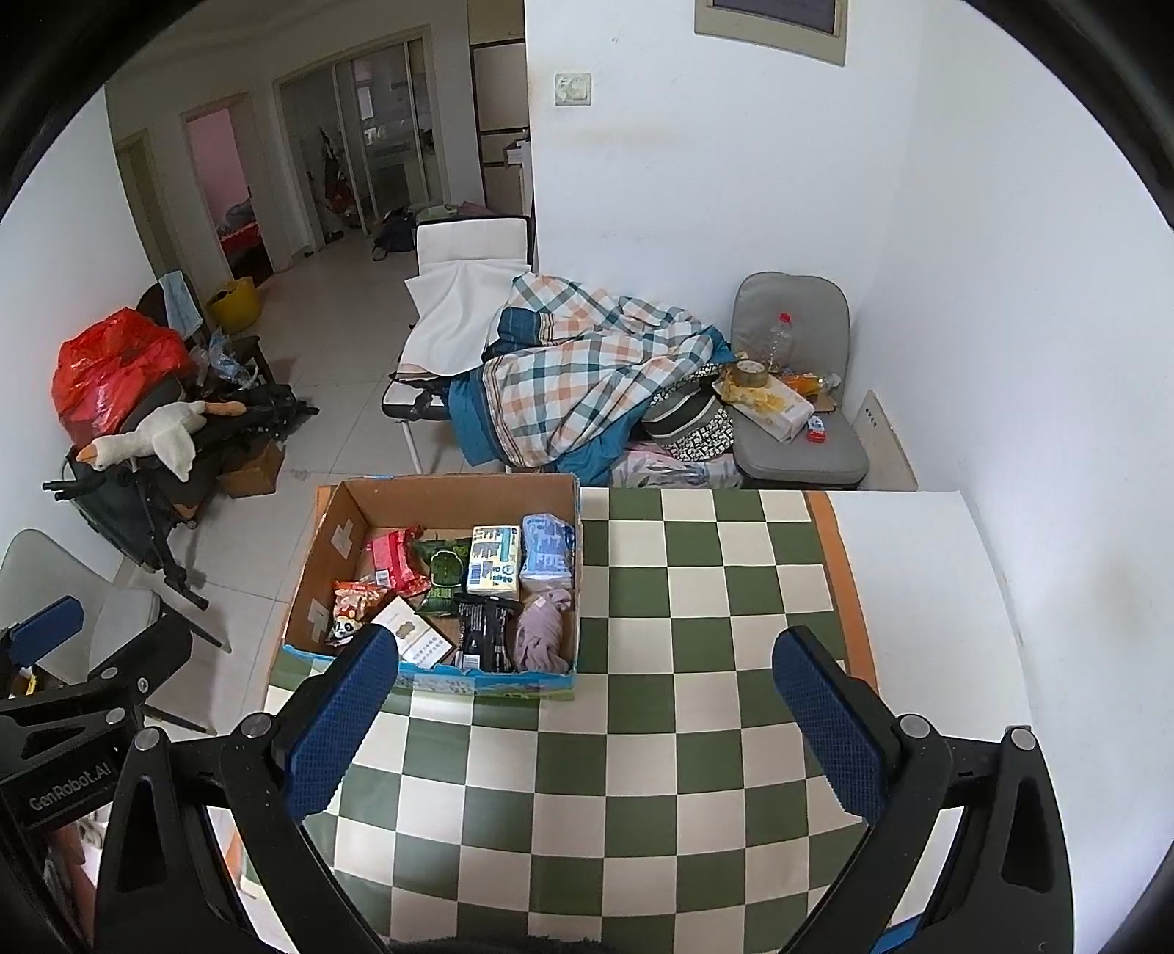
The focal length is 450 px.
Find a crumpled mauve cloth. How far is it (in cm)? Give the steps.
Pixel: (541, 633)
Endpoints: (516, 629), (563, 630)
Size in the image = √((563 − 516)² + (630 − 629)²) = 47 px
Physical size ≈ 5.5 cm
Depth = focal length × physical size / size in the image = 450 × 5.5 / 47 = 52.7 cm
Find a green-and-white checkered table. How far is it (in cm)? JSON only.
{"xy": [661, 771], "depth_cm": 43.8}
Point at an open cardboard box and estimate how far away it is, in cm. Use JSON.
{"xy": [448, 494], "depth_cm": 58.4}
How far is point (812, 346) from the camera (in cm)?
117.4
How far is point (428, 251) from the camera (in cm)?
129.0
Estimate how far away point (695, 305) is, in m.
1.23
